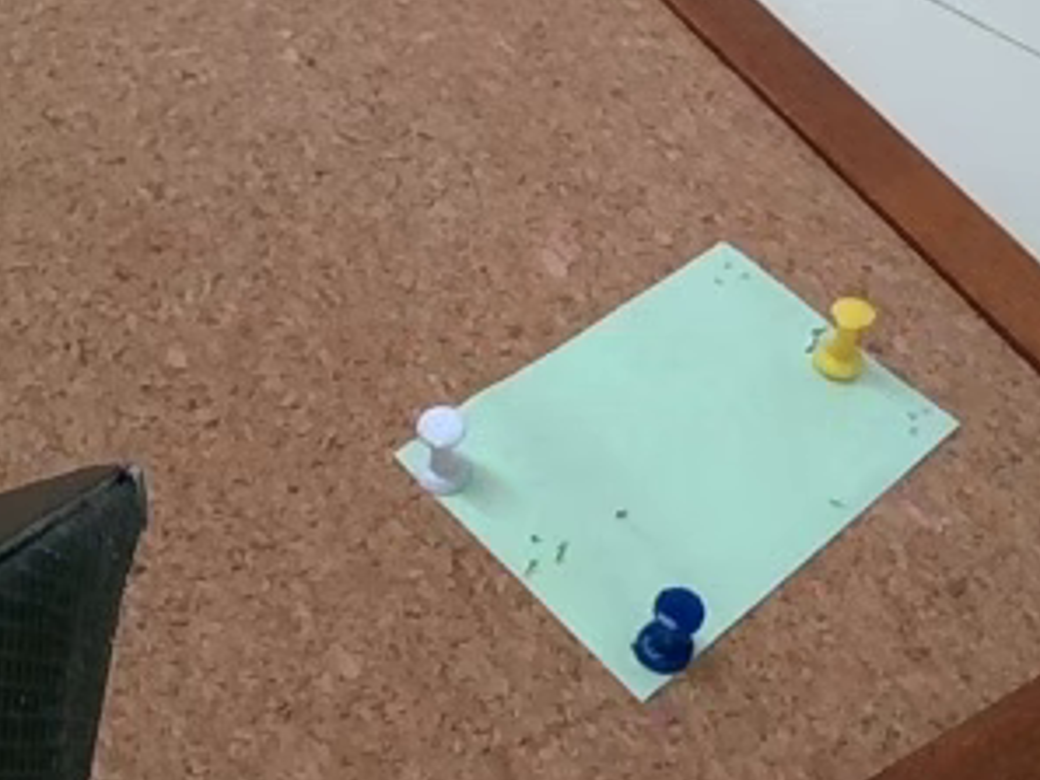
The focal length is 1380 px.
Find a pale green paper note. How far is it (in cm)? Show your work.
Location: (674, 459)
Edges: (580, 332), (793, 573)
Span in the image = √((793 − 580)² + (573 − 332)²) = 322 px
Actual span ≈ 5.0 cm
Distance = focal length × actual span / span in the image = 1380 × 5.0 / 322 = 21.4 cm
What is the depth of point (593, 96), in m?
0.254
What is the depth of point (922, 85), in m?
0.283
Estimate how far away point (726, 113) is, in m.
0.255
